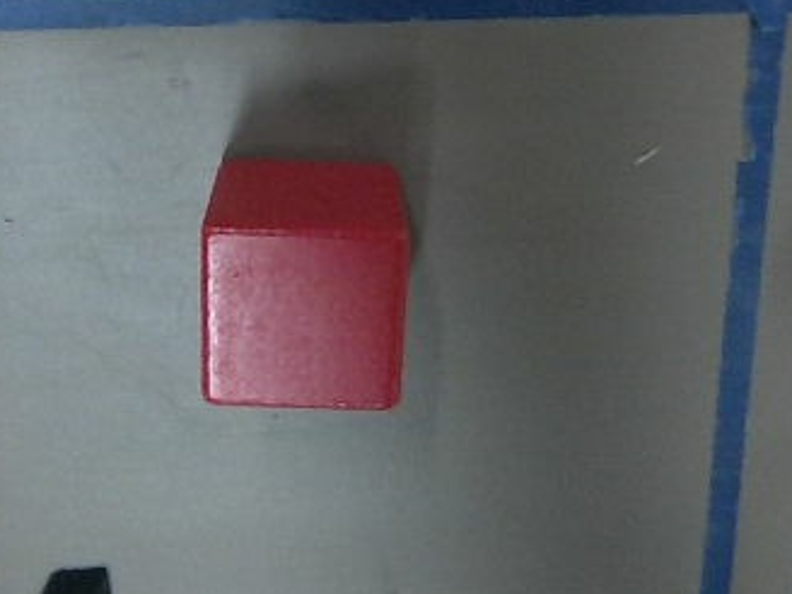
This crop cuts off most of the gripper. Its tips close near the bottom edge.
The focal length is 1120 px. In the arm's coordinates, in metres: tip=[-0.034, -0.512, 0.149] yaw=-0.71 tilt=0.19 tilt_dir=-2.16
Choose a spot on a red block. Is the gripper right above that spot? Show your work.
Red block: at (307, 240)
Where the gripper would land: (402, 290)
Offset right in the picture ~ -0.022 m
Offset up in the picture ~ 0.014 m
Picture right, in the arm's axes = (cos(yaw), sin(yaw)) = (cos(-0.71), sin(-0.71)) = (0.758, -0.652)
Picture up, in the arm's axes = (-sin(yaw), cos(yaw)) = (0.652, 0.758)
Move = offset right * picture right + offset up * picture up = -0.022 * (0.758, -0.652) + 0.014 * (0.652, 0.758) = (-0.008, 0.025) m
New position = tip + move = (-0.034, -0.512) + (-0.008, 0.025) = (-0.042, -0.487) m
Length of the move = sqrt((-0.008)**2 + 0.025**2) = 0.026 m
Lined up (within 0.02 m)? 0.026 >= 0.02, so no
